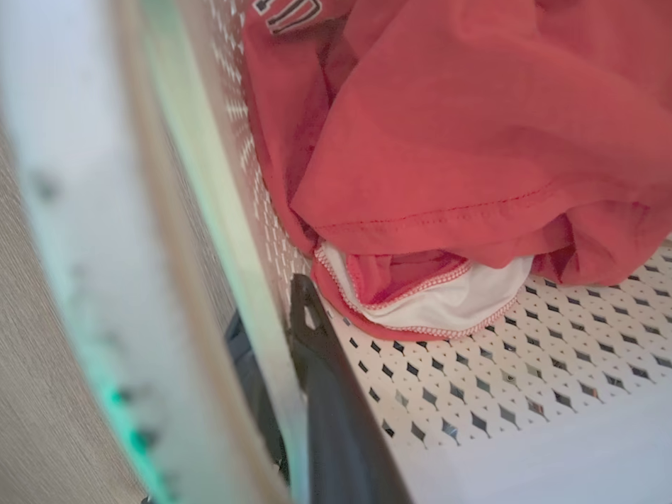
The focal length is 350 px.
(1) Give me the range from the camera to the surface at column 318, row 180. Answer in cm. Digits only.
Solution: 13.5
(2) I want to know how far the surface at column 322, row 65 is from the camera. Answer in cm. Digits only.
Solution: 13.6
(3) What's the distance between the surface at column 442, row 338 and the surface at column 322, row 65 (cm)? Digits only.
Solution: 13.4
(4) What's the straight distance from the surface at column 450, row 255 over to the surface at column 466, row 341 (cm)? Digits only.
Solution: 4.3
